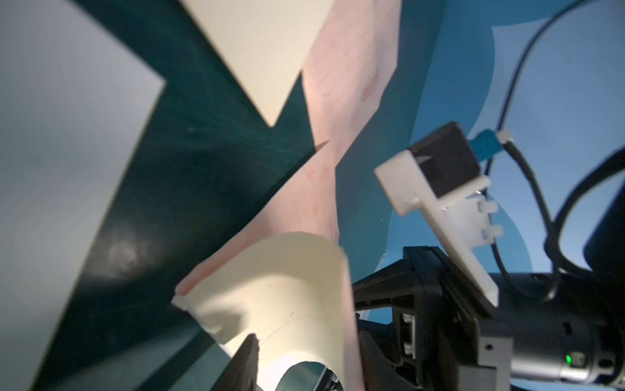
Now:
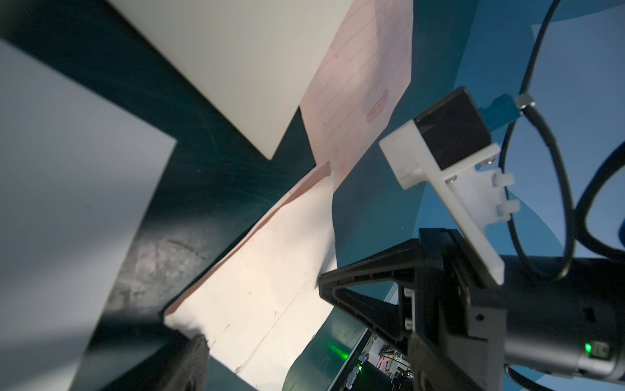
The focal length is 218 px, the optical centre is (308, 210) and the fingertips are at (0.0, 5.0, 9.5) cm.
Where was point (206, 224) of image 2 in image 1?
[201, 198]
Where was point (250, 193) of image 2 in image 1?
[248, 166]
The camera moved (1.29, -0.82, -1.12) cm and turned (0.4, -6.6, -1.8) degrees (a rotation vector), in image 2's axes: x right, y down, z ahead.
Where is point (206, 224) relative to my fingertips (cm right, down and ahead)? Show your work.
Match in image 1: (201, 198)
Lens distortion: small
Without the rotation = (201, 198) rotated by (-0.4, 6.6, 1.8) degrees = (231, 197)
Shift in y = 197 - 224 = -27 px
Pixels from centre = 197 - 210 = -13 px
Depth = (focal length × move down - pixels from centre × move ahead) / shift = (218 × (-0.82) - (-13) × (-1.12)) / (-27) = (-178.76 - 14.56) / (-27) = -193.32 / (-27) = 7.2 cm
Right of the camera = (x - centre x) × depth / focal length = (206 - 308) × 7.2 / 218 = -3.4 cm
Down from the camera = (y - centre y) × depth / focal length = (224 - 210) × 7.2 / 218 = 0.5 cm
Offset = (right, down, depth) - fingertips = (-3.4, 0.5, 7.2) - (0.0, 5.0, 9.5) = (-3.4, -4.5, -2.3) cm
Would closing now pinch that exact spot? no
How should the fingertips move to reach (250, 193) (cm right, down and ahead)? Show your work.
Match in image 1: (248, 166)
Lens distortion: small
Without the rotation = (248, 166) rotated by (-0.4, 6.6, 1.8) degrees = (276, 167)
Shift in x = 276 - 250 = 26 px
Pixels from centre = 276 - 308 = -32 px
Depth = (focal length × move right - pixels from centre × move ahead) / shift = (218 × 1.29 - (-32) × (-1.12)) / 26 = (281.22 - 35.84) / 26 = 245.38 / 26 = 9.4 cm
Right of the camera = (x - centre x) × depth / focal length = (250 - 308) × 9.4 / 218 = -2.5 cm
Down from the camera = (y - centre y) × depth / focal length = (193 - 210) × 9.4 / 218 = -0.7 cm
Offset = (right, down, depth) - fingertips = (-2.5, -0.7, 9.4) - (0.0, 5.0, 9.5) = (-2.5, -5.7, -0.1) cm
Would closing now pinch that exact spot? no
